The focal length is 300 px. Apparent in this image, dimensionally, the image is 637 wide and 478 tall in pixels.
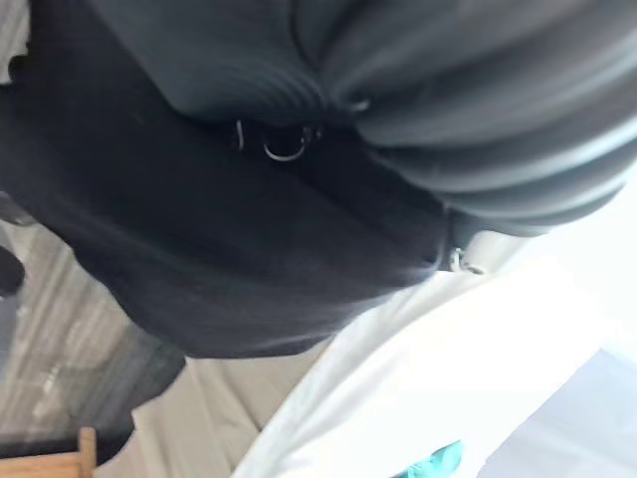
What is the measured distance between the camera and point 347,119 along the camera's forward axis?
0.067m

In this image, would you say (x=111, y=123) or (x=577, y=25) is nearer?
(x=577, y=25)

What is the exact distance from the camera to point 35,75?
6.9 cm

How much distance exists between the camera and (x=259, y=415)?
19.15 inches

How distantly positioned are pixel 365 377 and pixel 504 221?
326mm

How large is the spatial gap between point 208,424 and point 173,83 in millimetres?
657

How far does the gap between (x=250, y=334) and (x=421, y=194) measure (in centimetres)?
5.4

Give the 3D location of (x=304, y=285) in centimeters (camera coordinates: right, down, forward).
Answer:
(-0.5, 0.8, 7.0)

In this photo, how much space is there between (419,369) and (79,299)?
691 millimetres

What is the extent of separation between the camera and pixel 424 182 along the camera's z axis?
0.192ft

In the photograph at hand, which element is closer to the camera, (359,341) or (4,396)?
(359,341)

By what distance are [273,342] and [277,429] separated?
452 millimetres

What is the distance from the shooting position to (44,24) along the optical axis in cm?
6.6

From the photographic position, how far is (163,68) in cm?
6.1

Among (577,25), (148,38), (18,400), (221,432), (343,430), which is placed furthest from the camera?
(18,400)

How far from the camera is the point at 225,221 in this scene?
0.069 m

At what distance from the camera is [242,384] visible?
0.526m

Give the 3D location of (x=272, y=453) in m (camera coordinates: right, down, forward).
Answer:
(-0.079, 0.300, 0.444)

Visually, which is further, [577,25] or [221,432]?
[221,432]

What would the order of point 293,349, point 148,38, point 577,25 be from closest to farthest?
point 577,25 < point 148,38 < point 293,349

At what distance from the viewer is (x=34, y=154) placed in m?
0.066

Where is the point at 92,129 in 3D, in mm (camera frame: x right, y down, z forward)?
(-53, -27, 68)

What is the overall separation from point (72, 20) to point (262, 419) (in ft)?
1.731
